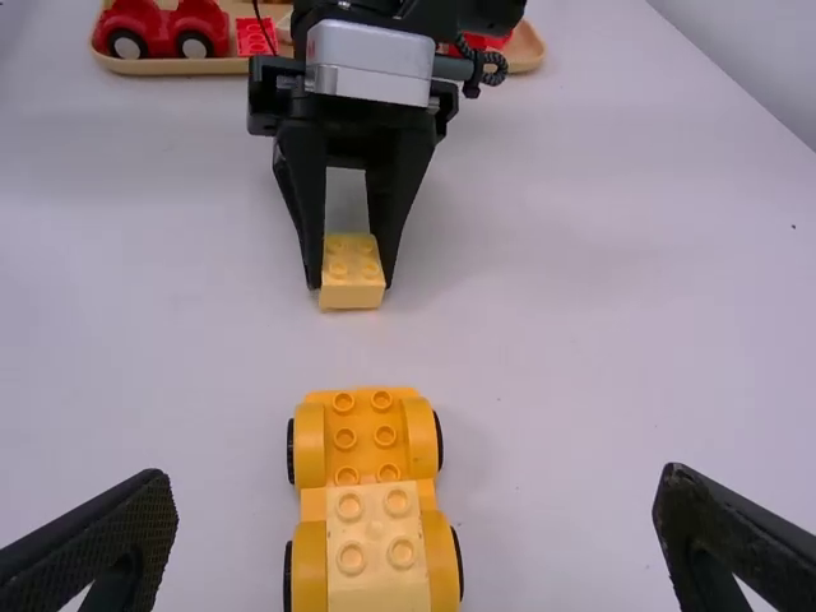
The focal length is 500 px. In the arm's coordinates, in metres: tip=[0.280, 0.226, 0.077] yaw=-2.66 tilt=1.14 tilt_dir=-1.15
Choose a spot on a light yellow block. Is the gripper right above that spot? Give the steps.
Light yellow block: pixel (378, 542)
Going straight down, the gripper lands at: (385, 582)
Gap right in the picture ~ -0.003 m
Gap up in the picture ~ 0.012 m
Picture right, in the arm's axes = (cos(yaw), sin(yaw)) = (cos(-2.66), sin(-2.66)) = (-0.886, -0.463)
Picture up, in the arm's axes = (-sin(yaw), cos(yaw)) = (0.463, -0.886)
Move = gap right * picture right + gap up * picture up = -0.003 * (-0.886, -0.463) + 0.012 * (0.463, -0.886) = (0.008, -0.009) m
Goal = tip + move = (0.280, 0.226) + (0.008, -0.009) = (0.288, 0.217) m
Length of the move = sqrt(0.008**2 + (-0.009)**2) = 0.012 m
Lined up (within 0.02 m)? 0.012 < 0.02, so yes
